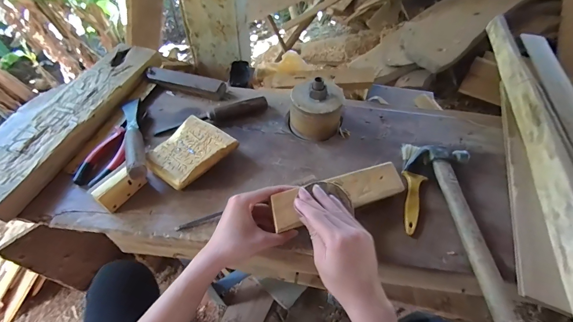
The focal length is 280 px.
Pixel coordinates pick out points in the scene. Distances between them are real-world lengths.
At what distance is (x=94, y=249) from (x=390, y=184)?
114.3 centimetres

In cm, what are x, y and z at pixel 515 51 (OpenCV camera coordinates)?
(53.6, -25.7, 66.5)

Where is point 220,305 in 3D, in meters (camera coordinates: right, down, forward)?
(-0.242, 0.530, 1.043)

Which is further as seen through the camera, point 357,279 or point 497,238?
point 497,238

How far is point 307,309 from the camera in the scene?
1.06m

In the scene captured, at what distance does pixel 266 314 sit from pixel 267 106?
79.2 cm

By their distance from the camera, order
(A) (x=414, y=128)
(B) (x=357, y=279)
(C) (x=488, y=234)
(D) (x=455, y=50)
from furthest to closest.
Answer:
(D) (x=455, y=50) → (A) (x=414, y=128) → (C) (x=488, y=234) → (B) (x=357, y=279)

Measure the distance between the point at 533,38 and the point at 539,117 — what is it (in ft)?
1.26

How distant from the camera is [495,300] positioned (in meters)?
0.37

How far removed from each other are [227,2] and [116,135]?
17.58 inches

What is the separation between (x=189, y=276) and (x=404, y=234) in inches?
12.65

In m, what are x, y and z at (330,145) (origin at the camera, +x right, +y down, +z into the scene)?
(0.088, -0.032, 0.565)

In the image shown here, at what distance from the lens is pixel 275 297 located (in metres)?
1.05

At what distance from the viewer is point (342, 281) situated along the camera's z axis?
1.134 feet

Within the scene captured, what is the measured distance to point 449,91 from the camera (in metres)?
1.82

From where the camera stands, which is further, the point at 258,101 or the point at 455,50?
the point at 455,50

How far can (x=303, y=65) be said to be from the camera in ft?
2.54

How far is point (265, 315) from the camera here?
1027 mm

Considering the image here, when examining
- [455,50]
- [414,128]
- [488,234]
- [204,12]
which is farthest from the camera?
[455,50]

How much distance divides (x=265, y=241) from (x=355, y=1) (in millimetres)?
2196

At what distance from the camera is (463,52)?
5.031 feet

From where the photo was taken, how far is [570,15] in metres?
1.74
